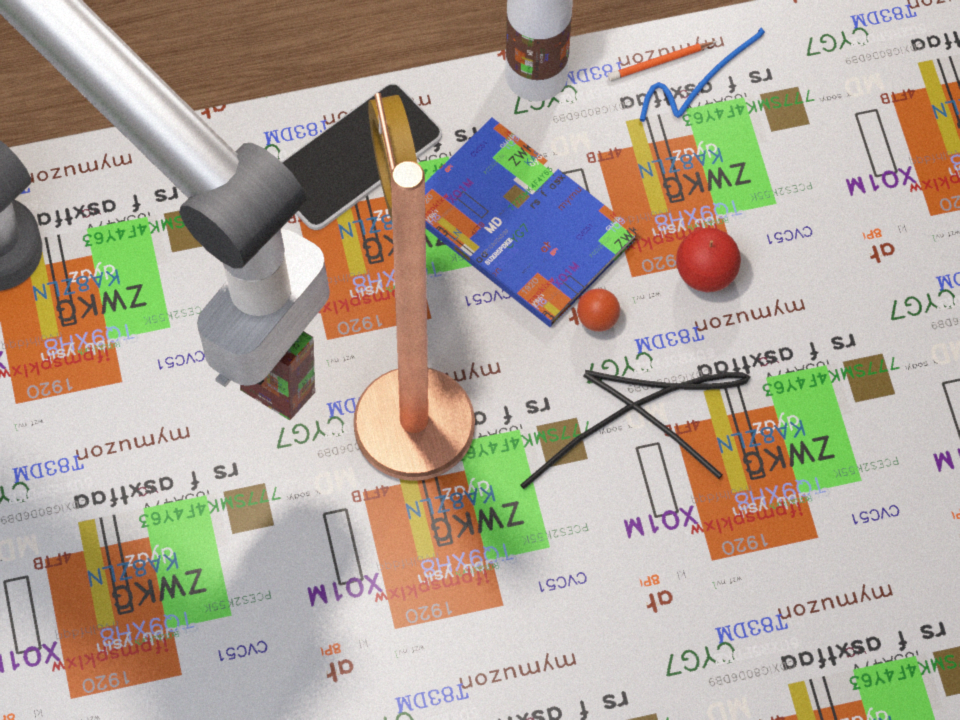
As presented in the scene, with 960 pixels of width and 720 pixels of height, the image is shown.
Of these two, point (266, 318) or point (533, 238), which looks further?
point (533, 238)

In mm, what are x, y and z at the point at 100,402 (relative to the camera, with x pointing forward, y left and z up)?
(2860, 345, -39)

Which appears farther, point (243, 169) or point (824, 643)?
point (824, 643)

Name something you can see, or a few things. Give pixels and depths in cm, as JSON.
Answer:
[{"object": "ball", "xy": [598, 310], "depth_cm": 286.2}]

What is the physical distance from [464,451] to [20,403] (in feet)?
1.34

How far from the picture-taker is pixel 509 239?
291.8cm

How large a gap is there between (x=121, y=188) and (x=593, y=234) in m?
0.45

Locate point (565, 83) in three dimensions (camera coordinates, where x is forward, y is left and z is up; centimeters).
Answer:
(300.3, -8.2, 26.4)

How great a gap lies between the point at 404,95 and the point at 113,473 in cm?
46.6

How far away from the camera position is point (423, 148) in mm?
2965

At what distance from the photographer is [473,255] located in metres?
2.91

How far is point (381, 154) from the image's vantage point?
266.5 cm

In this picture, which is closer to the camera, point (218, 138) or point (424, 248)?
point (218, 138)

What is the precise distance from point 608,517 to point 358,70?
3.452ft

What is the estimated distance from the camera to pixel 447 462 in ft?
9.26

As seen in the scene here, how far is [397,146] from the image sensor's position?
2.58m

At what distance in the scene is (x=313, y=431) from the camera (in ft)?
9.35

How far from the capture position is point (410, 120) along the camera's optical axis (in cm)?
297.7
